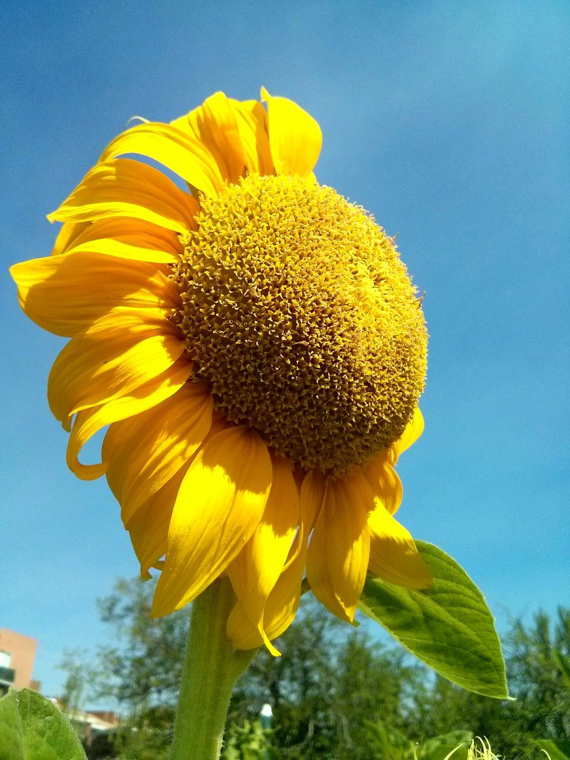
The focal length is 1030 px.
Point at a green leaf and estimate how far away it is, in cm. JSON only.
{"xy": [442, 624], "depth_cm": 52.3}
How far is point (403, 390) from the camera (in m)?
0.53
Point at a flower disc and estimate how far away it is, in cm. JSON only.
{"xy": [301, 320], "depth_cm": 48.5}
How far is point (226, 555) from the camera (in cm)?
45.8
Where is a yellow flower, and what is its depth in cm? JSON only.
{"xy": [236, 363], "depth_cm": 48.1}
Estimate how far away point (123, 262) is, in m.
0.49
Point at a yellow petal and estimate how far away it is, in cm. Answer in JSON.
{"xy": [268, 547], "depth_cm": 47.2}
